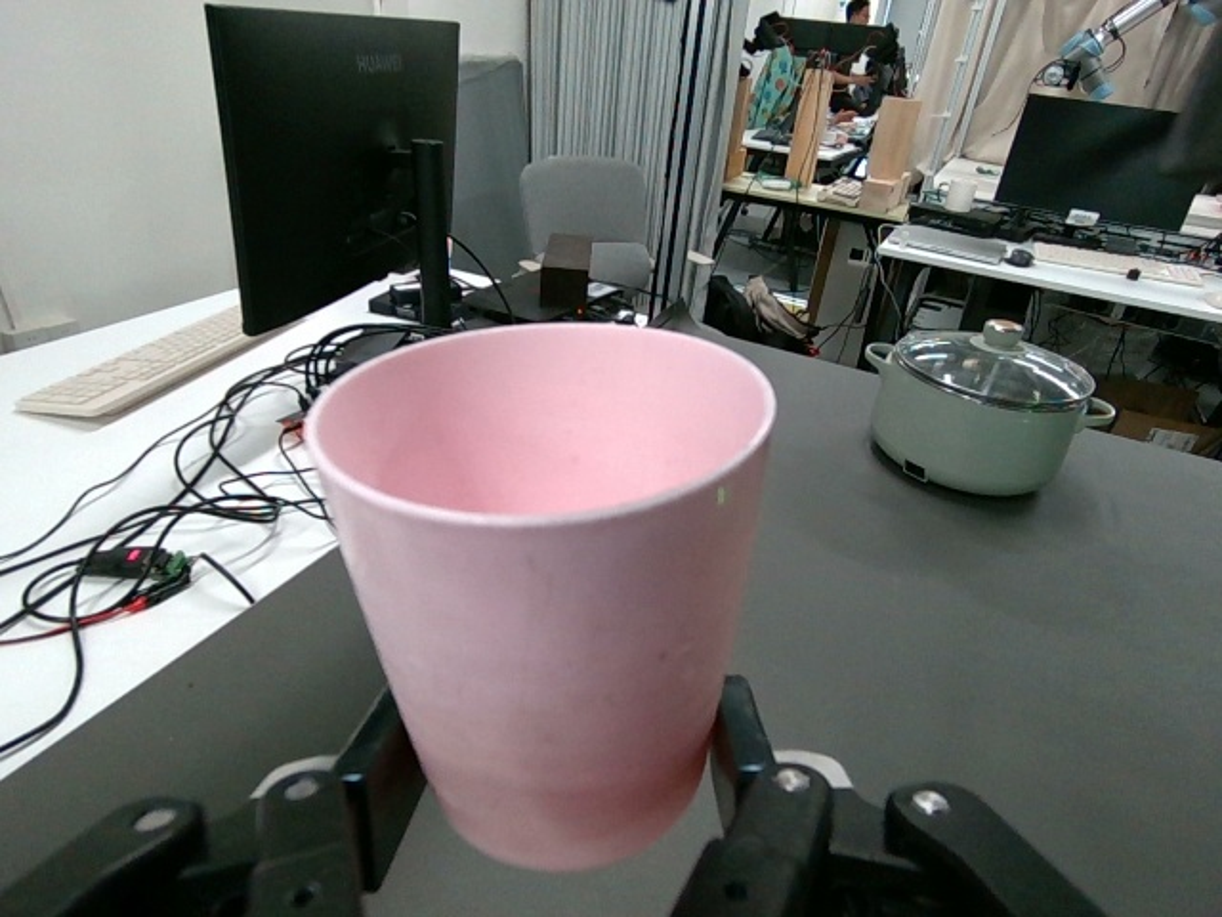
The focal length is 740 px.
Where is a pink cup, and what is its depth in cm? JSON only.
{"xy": [541, 488], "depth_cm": 15.4}
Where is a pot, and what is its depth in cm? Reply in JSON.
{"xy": [982, 411], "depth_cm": 85.4}
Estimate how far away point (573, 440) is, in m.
0.15
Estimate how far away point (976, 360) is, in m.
0.91
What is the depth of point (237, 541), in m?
0.74
